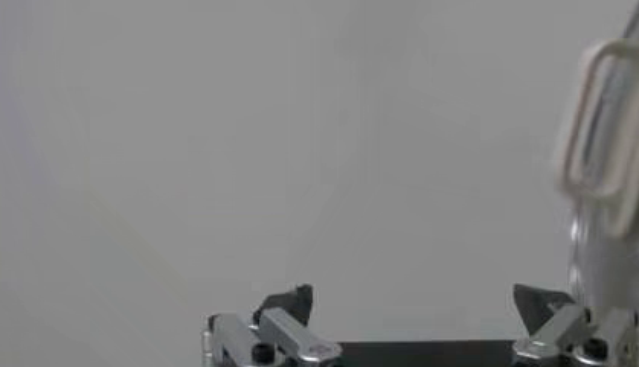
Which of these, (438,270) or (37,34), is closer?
(438,270)

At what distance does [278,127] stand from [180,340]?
1.004ft

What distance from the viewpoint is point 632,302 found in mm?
331

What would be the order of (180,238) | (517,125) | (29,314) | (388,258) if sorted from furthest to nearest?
(29,314) > (180,238) > (388,258) > (517,125)

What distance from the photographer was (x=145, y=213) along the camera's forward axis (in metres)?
0.667

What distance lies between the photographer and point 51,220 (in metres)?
0.696

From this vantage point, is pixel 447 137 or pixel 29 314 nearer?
pixel 447 137

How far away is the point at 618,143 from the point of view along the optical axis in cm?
35.7

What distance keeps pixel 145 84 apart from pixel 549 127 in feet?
1.621

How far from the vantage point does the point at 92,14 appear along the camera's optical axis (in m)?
0.651

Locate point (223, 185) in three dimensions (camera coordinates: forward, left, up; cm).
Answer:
(64.4, 11.6, -0.2)

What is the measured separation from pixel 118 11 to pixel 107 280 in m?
0.340

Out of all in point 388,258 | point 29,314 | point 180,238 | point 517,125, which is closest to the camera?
point 517,125

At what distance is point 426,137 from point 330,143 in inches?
4.59

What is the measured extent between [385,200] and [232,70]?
0.243 metres

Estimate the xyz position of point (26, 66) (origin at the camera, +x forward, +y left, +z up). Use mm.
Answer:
(677, 363, 147)

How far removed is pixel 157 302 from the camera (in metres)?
0.679

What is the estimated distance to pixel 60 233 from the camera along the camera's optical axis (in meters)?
0.696

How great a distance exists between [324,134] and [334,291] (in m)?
0.196

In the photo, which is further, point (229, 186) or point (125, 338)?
point (125, 338)

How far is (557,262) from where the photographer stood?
0.573 m

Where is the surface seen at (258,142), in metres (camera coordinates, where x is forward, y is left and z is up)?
(0.629, 0.072, 0.051)

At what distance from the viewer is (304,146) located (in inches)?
24.37
